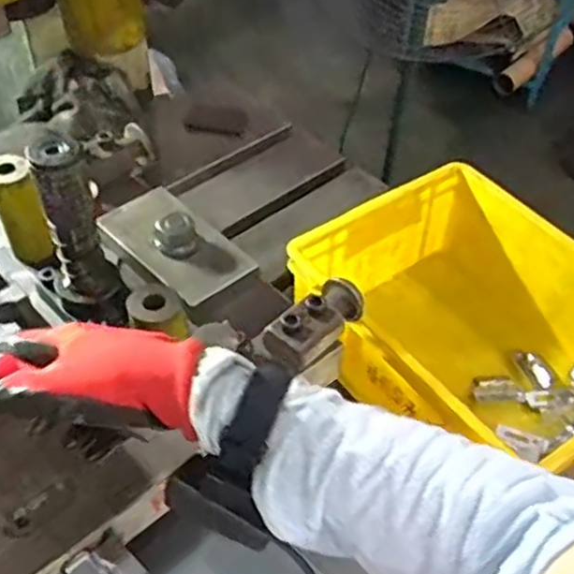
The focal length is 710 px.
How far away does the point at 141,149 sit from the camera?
31.05 inches

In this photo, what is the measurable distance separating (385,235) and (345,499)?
1.626ft

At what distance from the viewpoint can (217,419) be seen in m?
0.39

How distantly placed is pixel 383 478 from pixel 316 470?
0.04 metres

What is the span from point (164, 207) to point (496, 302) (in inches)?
16.46

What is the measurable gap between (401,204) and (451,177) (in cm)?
7.2

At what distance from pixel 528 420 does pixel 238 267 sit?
1.146ft

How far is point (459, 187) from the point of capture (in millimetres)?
842

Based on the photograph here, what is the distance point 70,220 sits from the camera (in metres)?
0.56

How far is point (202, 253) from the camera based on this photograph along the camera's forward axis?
68.0 centimetres

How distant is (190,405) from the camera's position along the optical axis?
15.04 inches

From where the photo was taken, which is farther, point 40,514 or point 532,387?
point 532,387

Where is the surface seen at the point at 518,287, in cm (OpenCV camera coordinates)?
(27.7, 0.1, 83.7)

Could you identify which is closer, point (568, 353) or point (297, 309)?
point (297, 309)

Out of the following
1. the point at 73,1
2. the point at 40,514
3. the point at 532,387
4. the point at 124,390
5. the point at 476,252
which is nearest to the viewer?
the point at 73,1

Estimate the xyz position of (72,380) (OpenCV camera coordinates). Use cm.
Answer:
(-11.9, 5.2, 39.7)

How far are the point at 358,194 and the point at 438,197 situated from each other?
0.17m

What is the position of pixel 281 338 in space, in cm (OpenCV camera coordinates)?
(-0.4, 4.4, 59.9)

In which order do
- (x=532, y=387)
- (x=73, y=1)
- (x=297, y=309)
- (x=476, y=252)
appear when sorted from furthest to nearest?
(x=476, y=252), (x=532, y=387), (x=297, y=309), (x=73, y=1)

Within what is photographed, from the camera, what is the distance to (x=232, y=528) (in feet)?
1.32

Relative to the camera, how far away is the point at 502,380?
76.6 centimetres

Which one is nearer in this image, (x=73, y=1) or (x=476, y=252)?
(x=73, y=1)

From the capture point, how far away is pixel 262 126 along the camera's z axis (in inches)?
46.06
